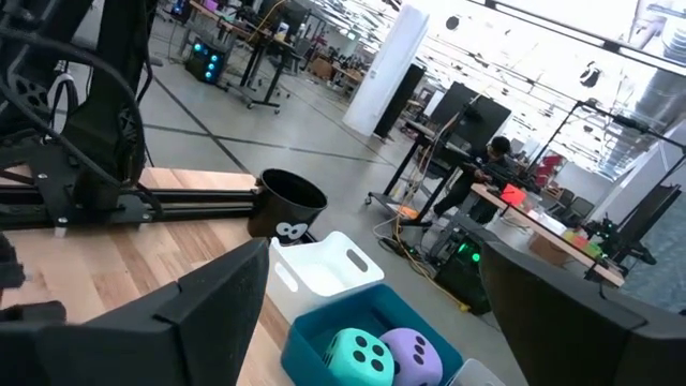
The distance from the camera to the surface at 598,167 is 473cm.
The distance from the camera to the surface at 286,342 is 45cm.
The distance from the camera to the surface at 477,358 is 235cm.
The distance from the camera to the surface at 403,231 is 368cm.
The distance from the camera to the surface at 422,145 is 362cm.
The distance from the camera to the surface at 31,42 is 28cm.
